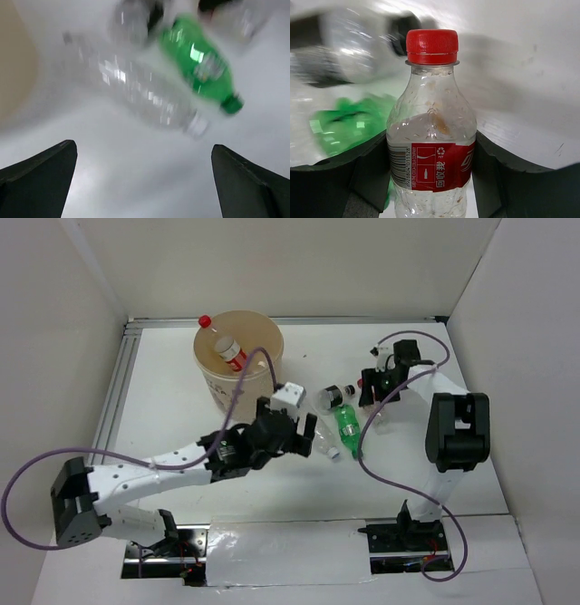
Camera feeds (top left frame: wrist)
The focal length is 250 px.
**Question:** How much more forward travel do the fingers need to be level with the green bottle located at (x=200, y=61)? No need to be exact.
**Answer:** Close to 19 centimeters.

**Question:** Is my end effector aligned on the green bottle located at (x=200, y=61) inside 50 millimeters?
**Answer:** no

